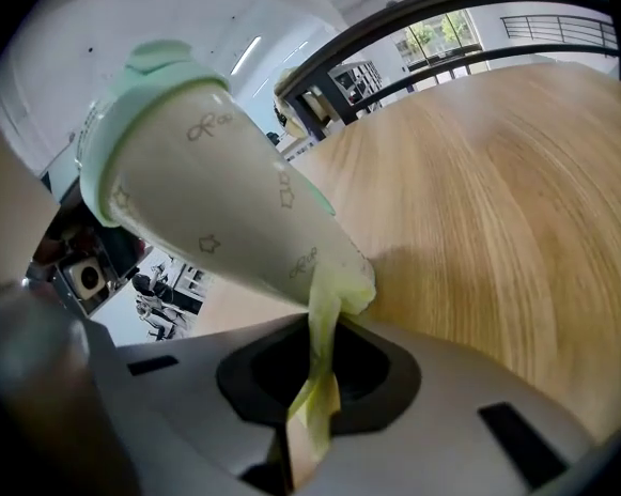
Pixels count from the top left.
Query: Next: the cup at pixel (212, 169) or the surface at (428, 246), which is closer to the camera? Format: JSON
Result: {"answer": "cup at pixel (212, 169)"}
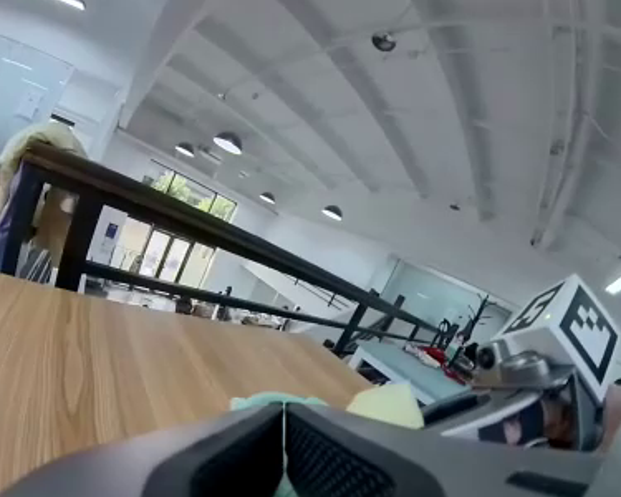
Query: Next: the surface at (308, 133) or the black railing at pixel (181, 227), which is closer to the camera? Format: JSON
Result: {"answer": "black railing at pixel (181, 227)"}
